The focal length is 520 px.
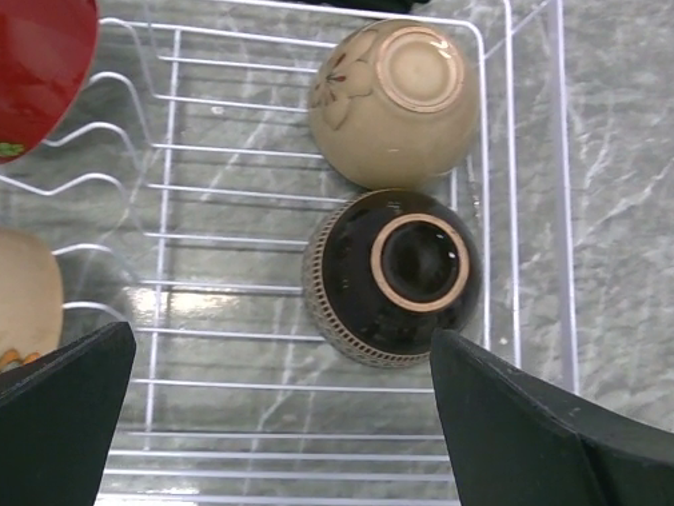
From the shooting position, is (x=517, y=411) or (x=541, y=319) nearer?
(x=517, y=411)

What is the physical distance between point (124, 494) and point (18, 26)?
10.55 inches

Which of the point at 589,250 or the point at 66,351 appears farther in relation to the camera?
the point at 589,250

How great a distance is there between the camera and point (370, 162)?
0.321m

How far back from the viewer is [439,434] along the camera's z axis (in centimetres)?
35.1

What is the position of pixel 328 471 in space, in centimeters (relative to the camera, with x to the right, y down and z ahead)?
(-0.5, 14.3, 33.4)

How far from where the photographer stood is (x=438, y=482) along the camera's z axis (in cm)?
34.5

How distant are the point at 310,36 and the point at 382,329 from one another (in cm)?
22.8

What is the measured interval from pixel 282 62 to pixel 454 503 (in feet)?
1.074

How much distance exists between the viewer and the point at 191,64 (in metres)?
0.367

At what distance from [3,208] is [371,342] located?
0.253 m

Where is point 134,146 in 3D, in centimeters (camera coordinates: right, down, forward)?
(-13.8, -7.3, 35.0)

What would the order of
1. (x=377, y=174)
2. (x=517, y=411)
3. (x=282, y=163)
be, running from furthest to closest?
(x=282, y=163) → (x=377, y=174) → (x=517, y=411)

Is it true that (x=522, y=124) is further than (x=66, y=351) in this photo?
Yes

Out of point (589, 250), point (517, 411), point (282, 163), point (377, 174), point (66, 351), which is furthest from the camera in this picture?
point (589, 250)

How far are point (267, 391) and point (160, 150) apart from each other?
17.8 cm

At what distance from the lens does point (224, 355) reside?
0.335 meters

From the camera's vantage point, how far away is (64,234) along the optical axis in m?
0.331

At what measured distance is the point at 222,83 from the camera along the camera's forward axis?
36.8 cm

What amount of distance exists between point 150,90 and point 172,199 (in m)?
0.079

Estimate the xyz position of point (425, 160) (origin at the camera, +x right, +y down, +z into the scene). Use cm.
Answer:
(5.2, -5.5, 32.1)

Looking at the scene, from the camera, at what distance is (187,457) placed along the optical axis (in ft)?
1.050

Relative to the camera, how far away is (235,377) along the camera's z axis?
0.334 m
